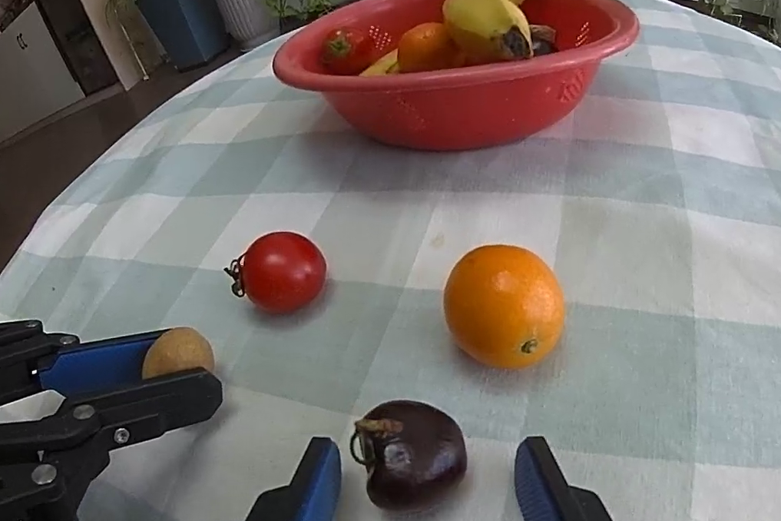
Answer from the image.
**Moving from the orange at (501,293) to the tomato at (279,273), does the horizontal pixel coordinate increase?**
no

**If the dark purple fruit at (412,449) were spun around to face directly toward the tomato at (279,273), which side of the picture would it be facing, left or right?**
left

